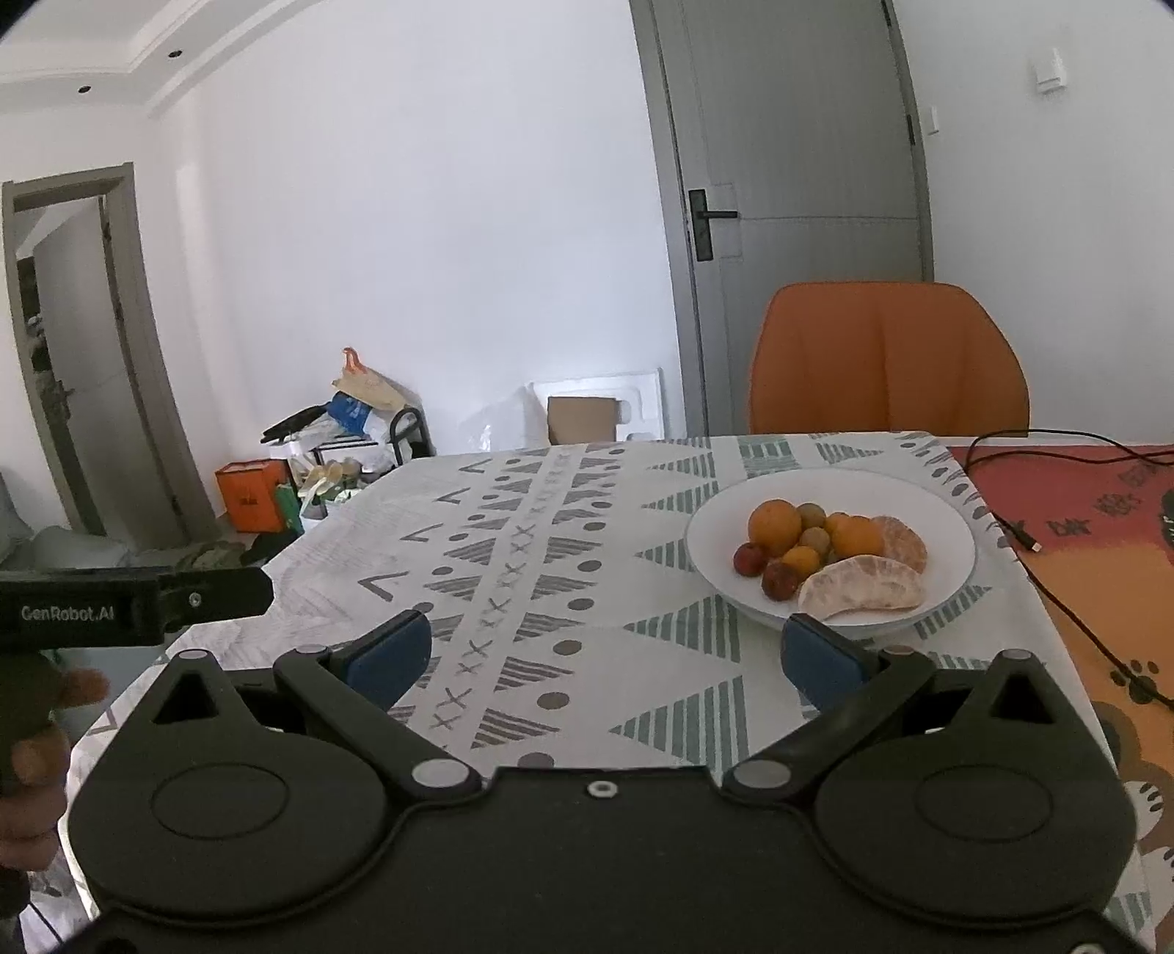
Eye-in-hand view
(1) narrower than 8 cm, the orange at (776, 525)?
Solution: yep
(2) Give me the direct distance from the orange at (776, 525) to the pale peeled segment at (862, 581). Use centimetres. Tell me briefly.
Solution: Roughly 7.8 cm in a straight line.
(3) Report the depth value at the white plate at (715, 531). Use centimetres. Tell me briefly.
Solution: Close to 39.6 cm.
